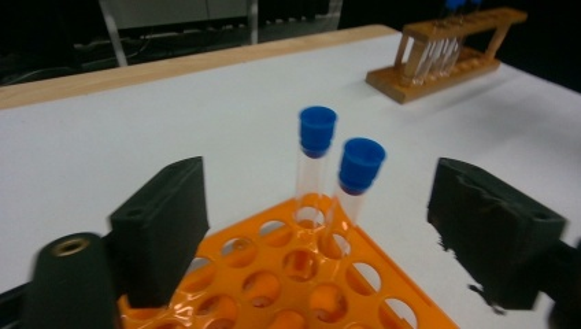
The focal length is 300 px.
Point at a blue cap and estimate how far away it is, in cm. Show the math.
Pixel: (317, 115)
Endpoints: (318, 106), (318, 156)
Apparent size = 156 − 106 = 50 px
Real size ≈ 2.3 cm
Distance from the camera = focal length × real size / apparent size = 300 × 2.3 / 50 = 13.8 cm
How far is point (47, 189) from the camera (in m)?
0.23
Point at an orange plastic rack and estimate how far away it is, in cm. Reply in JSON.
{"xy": [263, 281], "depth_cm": 14.7}
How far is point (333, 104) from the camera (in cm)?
36.1
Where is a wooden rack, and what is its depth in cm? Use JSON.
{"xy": [389, 78], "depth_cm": 39.6}
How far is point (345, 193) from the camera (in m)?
0.12
